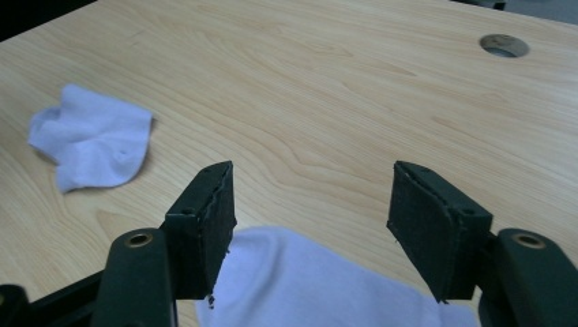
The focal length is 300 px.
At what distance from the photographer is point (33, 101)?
30.9 cm

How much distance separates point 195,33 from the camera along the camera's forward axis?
1.247 ft

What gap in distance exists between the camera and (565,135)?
9.46 inches

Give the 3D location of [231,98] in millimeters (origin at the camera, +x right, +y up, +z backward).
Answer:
(-57, 64, -294)

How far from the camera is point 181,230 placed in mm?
69

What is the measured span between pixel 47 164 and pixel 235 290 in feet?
0.68

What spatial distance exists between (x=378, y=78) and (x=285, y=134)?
0.12 meters

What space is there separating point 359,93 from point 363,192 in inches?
4.54

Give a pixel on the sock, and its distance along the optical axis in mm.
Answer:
(307, 279), 178 mm

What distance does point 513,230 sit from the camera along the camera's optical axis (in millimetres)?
67

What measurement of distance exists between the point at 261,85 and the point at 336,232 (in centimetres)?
17.6

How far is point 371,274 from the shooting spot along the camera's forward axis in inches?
7.00

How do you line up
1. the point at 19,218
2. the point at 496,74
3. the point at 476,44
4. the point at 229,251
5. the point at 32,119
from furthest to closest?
the point at 476,44 → the point at 496,74 → the point at 32,119 → the point at 19,218 → the point at 229,251

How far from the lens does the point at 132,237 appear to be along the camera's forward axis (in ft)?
0.22

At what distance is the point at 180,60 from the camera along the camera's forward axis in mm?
343

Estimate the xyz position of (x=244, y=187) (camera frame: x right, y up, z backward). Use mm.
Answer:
(-33, -18, -226)

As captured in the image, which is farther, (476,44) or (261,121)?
(476,44)

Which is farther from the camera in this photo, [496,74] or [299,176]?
[496,74]
